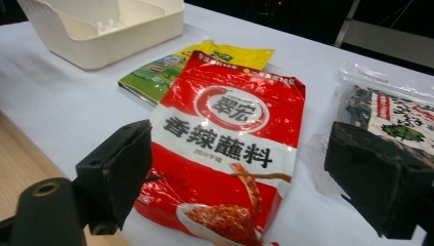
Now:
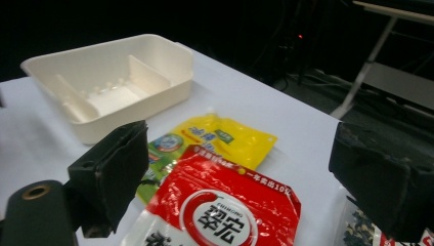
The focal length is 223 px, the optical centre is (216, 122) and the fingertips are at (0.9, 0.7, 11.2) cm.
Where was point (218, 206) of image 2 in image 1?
[229, 97]
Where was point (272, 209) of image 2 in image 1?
[279, 96]
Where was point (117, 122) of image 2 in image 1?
[117, 44]
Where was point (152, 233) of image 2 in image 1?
[170, 117]
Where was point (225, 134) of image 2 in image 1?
[224, 55]
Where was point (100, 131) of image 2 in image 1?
[101, 53]
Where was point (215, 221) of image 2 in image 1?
[228, 108]
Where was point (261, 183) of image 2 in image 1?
[266, 78]
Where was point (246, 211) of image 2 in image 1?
[255, 99]
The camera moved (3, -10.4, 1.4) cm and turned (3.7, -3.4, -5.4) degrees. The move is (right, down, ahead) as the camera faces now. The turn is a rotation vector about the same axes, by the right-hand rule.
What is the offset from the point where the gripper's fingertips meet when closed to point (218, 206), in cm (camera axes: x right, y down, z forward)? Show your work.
Same point in image 1: (229, 97)
Lens distortion: small
Corrected for the turn = (229, 97) rotated by (-3.7, 3.4, 5.4) degrees = (244, 113)
Disparity in y = 113 - 206 = -93 px
Pixels from centre = 113 - 122 = -9 px
Depth = (focal length * move down - pixels from centre * move ahead) / disparity = (223 * (-10.4) - (-9) * 1.4) / (-93) = (-2319.2 - (-12.6)) / (-93) = -2306.6 / (-93) = 24.8 cm
Right of the camera = (x - centre x) * depth / focal length = (218 - 216) * 24.8 / 223 = 0.2 cm
Down from the camera = (y - centre y) * depth / focal length = (206 - 122) * 24.8 / 223 = 9.3 cm
Offset = (right, down, depth) - fingertips = (0.2, 9.3, 24.8) - (0.9, 0.7, 11.2) = (-0.7, 8.6, 13.6) cm
If I closed now, would that point be between the fingertips? no
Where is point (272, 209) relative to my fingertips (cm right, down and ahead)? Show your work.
Same point in image 1: (279, 96)
Lens distortion: small
Corrected for the turn = (279, 96) rotated by (-3.7, 3.4, 5.4) degrees = (295, 117)
Disparity in y = 117 - 209 = -92 px
Pixels from centre = 117 - 122 = -5 px
Depth = (focal length * move down - pixels from centre * move ahead) / disparity = (223 * (-10.4) - (-5) * 1.4) / (-92) = (-2319.2 - (-7)) / (-92) = -2312.2 / (-92) = 25.1 cm
Right of the camera = (x - centre x) * depth / focal length = (272 - 216) * 25.1 / 223 = 6.3 cm
Down from the camera = (y - centre y) * depth / focal length = (209 - 122) * 25.1 / 223 = 9.8 cm
Offset = (right, down, depth) - fingertips = (6.3, 9.8, 25.1) - (0.9, 0.7, 11.2) = (5.4, 9.1, 13.9) cm
If I closed now, would that point be between the fingertips? no
